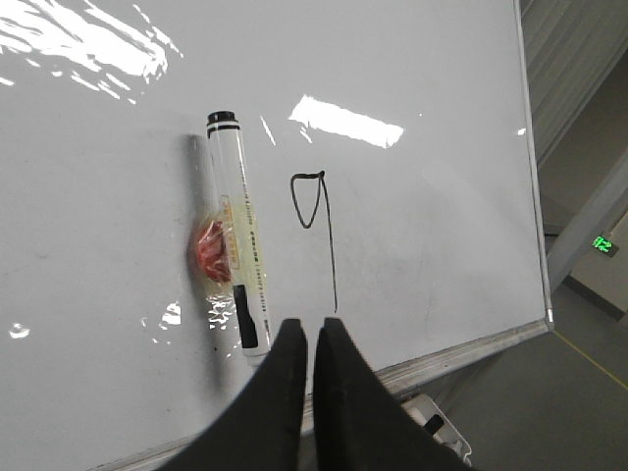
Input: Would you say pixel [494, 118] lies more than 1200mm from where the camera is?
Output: no
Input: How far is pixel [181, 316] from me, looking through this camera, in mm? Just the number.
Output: 227
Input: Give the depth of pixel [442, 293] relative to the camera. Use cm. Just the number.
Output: 43.4
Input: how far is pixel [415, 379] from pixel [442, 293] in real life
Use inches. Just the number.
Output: 3.6
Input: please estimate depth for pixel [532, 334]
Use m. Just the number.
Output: 0.609
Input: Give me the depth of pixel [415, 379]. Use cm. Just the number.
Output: 37.3
